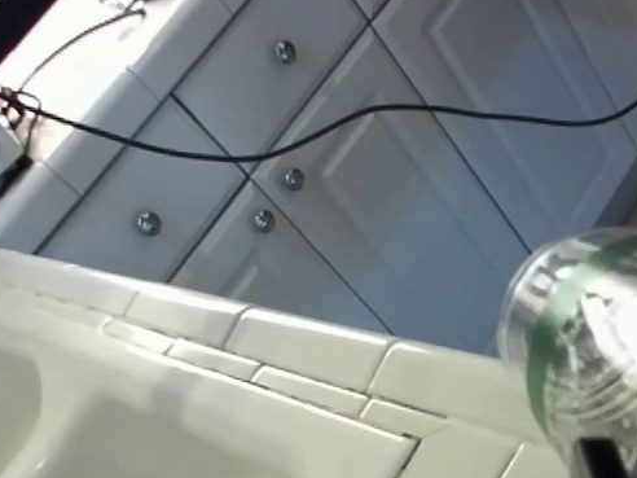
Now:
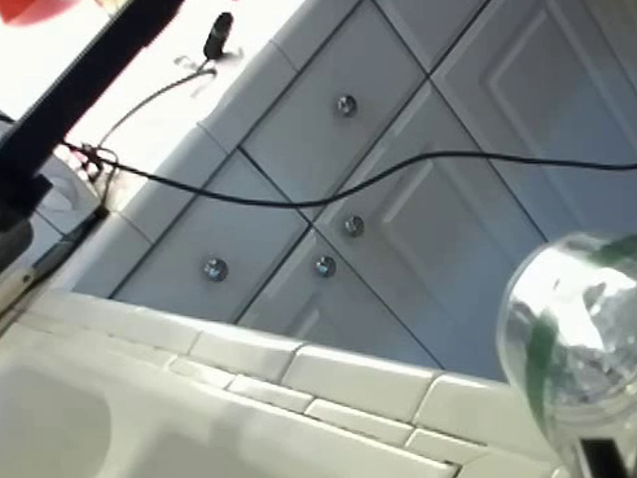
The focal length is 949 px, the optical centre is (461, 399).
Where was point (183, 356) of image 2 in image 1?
[118, 318]
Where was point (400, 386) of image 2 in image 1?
[353, 353]
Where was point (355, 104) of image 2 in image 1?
[293, 50]
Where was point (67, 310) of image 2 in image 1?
out of view
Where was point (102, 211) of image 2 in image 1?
[26, 160]
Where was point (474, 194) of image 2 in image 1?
[417, 148]
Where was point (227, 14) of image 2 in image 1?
out of view
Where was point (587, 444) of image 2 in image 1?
moved
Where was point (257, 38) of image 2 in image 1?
out of view
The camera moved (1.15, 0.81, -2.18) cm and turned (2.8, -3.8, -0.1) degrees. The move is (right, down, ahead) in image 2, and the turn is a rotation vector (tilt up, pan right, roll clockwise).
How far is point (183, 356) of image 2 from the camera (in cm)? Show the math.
Same point in image 1: (118, 318)
Lens distortion: small
Without the rotation = (118, 318) rotated by (-2.8, 3.8, 0.1) degrees = (189, 365)
Disparity in y = 365 - 356 = 9 px, too small to triangulate
Depth by eye ≈ 77.8 cm
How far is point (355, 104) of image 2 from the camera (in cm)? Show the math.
Same point in image 1: (293, 50)
Lens distortion: small
Without the rotation = (293, 50) rotated by (-2.8, 3.8, 0.1) degrees = (360, 105)
Disparity in x = 360 - 355 = 5 px, too small to triangulate
Depth by eye ≈ 133.5 cm
